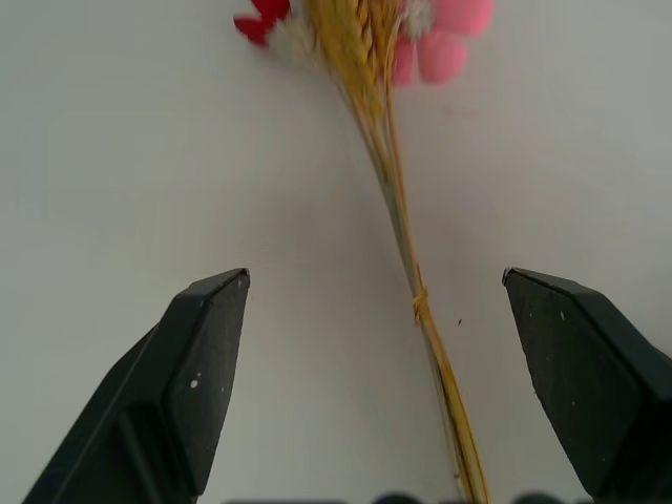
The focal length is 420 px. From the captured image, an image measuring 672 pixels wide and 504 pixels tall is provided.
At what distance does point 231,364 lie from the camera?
0.285 feet

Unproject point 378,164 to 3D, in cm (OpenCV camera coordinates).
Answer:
(1.7, -3.6, 16.2)

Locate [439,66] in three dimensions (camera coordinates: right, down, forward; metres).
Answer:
(0.040, -0.073, 0.160)

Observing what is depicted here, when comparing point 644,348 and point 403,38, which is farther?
point 403,38

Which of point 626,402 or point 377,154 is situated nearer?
point 626,402

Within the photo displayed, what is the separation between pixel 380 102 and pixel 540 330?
10.9cm

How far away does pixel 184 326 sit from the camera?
0.069 metres

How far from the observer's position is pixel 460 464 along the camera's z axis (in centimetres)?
14.6

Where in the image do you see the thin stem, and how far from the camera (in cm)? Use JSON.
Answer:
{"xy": [394, 205], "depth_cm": 15.9}

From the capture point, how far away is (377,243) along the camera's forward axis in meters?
0.156

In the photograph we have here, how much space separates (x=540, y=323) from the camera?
88 millimetres

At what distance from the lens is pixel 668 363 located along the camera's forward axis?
6.2 centimetres

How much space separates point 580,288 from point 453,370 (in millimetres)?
78

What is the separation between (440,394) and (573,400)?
0.078 metres

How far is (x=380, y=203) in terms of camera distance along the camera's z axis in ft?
0.523

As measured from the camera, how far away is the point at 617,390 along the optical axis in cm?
6.3
